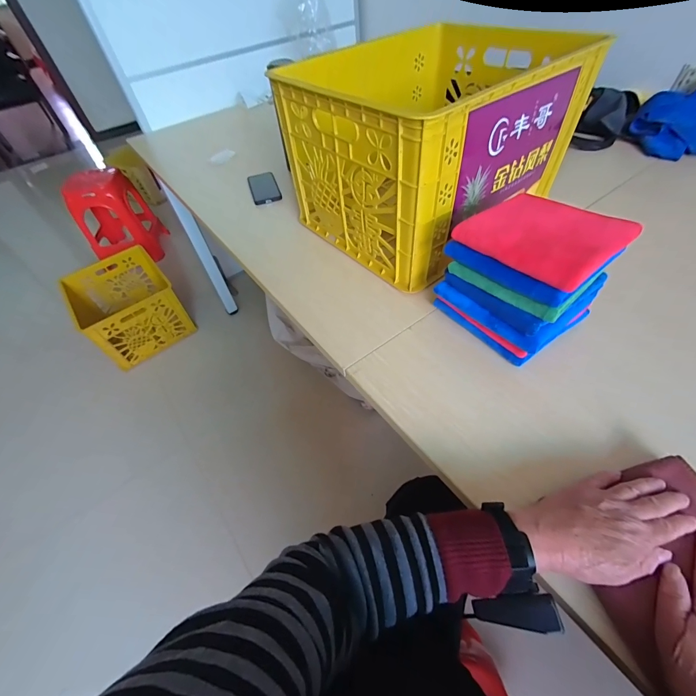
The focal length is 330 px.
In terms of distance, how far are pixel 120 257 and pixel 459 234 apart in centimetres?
196.8

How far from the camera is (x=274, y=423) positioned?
5.433 feet

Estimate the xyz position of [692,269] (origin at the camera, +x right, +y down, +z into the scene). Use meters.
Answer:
(0.673, -0.152, 0.649)

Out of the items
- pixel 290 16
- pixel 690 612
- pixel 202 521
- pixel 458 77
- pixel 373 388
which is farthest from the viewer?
pixel 202 521

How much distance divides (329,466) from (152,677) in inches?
51.38

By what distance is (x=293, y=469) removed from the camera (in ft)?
5.089

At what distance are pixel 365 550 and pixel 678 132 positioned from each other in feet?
4.336

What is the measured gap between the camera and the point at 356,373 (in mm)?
519

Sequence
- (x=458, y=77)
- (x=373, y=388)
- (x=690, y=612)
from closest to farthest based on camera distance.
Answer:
(x=690, y=612), (x=373, y=388), (x=458, y=77)

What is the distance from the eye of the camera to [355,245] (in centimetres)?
68.1

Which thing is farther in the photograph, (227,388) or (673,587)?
(227,388)

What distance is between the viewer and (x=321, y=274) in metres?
0.687

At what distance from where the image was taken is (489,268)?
1.457 ft

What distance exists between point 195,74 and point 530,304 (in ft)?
5.657

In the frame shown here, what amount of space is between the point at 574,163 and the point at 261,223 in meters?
0.858

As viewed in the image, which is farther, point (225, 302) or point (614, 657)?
point (225, 302)

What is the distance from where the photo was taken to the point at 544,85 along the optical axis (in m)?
0.514

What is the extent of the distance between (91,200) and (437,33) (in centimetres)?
235.2

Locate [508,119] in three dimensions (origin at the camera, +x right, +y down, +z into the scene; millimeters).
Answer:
(241, -344, 500)

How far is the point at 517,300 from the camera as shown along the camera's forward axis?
44.0 cm

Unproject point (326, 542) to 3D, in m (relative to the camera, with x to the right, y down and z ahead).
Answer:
(-0.020, 0.182, 0.311)

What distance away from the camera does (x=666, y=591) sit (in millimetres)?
294

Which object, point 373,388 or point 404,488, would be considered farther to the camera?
point 404,488
